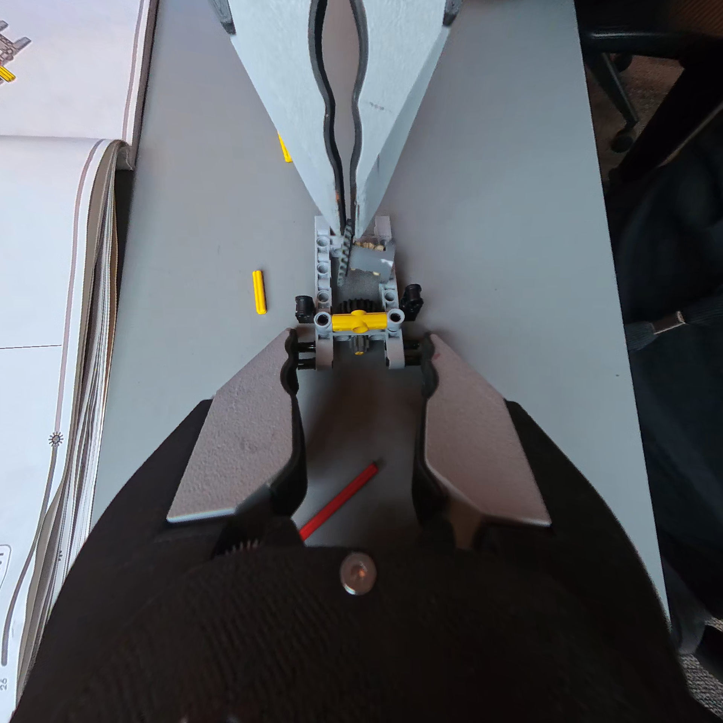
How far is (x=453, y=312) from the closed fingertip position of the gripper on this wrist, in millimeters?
51

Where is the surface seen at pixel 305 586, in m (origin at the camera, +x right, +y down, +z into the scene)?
(-0.009, 0.036, 0.048)

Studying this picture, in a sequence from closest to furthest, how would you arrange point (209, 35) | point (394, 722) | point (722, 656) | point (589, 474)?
point (394, 722), point (589, 474), point (209, 35), point (722, 656)

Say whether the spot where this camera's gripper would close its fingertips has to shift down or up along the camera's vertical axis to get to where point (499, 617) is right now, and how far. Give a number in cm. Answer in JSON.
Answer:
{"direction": "down", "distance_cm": 5.3}

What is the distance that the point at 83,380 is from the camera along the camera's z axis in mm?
139

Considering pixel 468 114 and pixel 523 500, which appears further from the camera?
pixel 468 114

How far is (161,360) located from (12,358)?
0.062 metres

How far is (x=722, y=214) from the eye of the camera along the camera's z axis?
0.159m

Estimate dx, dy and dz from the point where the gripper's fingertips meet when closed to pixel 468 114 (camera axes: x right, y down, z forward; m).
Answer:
(0.068, -0.142, 0.040)

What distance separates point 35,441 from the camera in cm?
13.0

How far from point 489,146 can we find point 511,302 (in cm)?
10.4

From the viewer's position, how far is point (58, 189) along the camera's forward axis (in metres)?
0.147

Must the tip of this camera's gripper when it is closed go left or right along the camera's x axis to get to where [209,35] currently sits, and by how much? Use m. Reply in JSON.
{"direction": "left", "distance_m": 0.099}

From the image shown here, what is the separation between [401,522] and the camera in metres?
0.135

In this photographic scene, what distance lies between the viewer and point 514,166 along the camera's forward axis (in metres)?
0.184

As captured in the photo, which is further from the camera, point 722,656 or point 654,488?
point 722,656

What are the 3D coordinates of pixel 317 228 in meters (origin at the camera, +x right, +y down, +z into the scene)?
(-0.023, -0.069, 0.158)

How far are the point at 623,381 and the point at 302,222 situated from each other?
0.620 ft

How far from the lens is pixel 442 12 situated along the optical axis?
7.9 cm

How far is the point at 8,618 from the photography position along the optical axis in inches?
4.39

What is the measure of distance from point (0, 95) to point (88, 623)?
0.285 m

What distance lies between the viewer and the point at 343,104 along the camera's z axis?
0.190m

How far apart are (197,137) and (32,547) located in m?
0.217

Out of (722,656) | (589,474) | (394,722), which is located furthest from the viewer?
(722,656)

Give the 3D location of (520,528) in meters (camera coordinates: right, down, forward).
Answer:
(0.032, 0.033, 0.060)

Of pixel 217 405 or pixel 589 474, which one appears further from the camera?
pixel 589 474

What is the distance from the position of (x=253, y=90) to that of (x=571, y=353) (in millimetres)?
244
